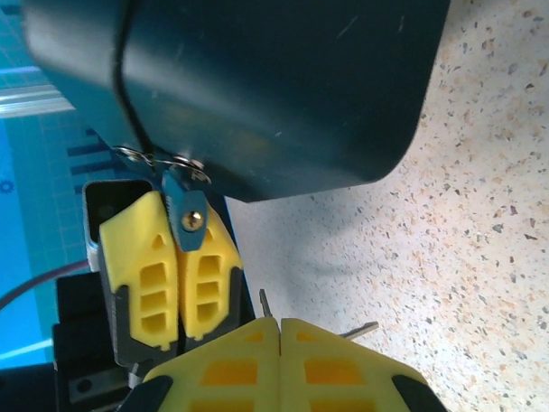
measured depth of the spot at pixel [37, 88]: 734 millimetres
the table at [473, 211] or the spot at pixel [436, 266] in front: The table at [473, 211]
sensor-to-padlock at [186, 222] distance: 129 millimetres
